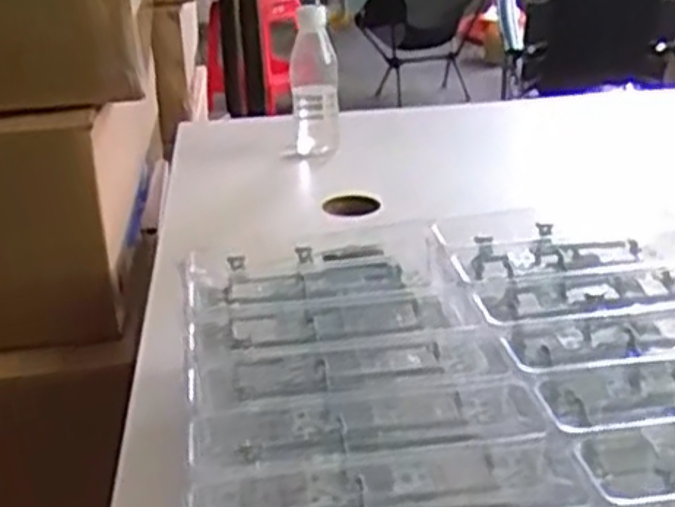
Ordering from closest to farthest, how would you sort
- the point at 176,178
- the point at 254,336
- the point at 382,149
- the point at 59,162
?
the point at 254,336, the point at 59,162, the point at 176,178, the point at 382,149

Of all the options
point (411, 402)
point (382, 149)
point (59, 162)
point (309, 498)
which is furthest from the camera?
point (382, 149)

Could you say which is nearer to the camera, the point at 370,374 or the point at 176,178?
the point at 370,374

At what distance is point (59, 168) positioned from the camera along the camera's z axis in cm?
84.8

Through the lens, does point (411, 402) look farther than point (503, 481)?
Yes

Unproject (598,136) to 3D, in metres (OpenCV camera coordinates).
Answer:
(0.366, -0.164, 1.309)

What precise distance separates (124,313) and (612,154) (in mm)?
763

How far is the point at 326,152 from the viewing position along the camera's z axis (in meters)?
1.100

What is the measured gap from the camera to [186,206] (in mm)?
1051

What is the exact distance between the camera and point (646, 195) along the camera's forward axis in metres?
1.321

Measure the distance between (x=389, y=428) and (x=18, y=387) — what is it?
1.650 feet

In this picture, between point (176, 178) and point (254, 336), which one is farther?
point (176, 178)

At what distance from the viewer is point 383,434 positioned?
1.564ft

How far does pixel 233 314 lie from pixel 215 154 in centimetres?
53.8

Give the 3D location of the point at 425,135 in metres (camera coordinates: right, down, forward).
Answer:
(0.118, -0.158, 1.244)

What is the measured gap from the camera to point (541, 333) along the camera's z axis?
1.794 ft

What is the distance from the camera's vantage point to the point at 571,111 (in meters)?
1.305

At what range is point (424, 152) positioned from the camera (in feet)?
4.044

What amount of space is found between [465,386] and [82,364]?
47.8 centimetres

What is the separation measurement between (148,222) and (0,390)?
32.7 cm

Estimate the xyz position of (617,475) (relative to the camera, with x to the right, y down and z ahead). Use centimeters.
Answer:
(13.0, 10.3, 44.0)

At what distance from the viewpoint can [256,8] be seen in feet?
9.164

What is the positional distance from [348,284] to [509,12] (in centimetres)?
225.2
